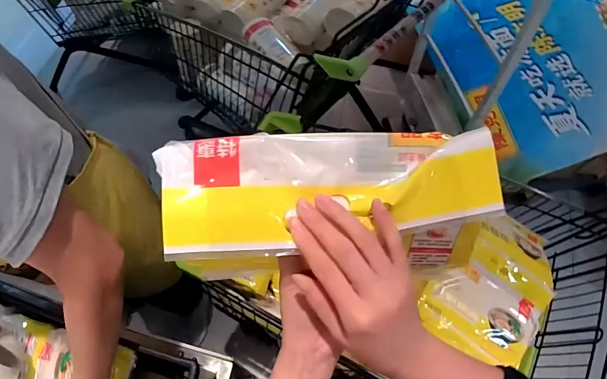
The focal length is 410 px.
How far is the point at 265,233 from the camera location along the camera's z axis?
28.2 centimetres

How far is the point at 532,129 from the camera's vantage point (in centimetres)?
106.2

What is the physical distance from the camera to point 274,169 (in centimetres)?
28.4

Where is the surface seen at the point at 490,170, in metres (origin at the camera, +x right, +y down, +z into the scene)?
(0.131, -0.017, 0.264)

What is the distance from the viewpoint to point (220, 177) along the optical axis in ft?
0.907

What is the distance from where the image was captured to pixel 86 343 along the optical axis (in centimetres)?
36.1

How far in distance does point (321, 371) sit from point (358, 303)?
10.2cm

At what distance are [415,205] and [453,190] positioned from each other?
0.030 metres

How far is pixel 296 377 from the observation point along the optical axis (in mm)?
313

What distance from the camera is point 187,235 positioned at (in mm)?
266

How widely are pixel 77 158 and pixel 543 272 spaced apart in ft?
2.944

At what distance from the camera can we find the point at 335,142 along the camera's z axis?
282 millimetres

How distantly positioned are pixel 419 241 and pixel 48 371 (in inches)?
23.31

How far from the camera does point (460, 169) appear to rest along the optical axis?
0.266m

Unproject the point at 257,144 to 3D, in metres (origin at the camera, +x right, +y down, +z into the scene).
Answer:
(-0.031, -0.031, 0.280)

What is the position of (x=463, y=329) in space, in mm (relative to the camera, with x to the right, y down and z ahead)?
(301, 248, 679)
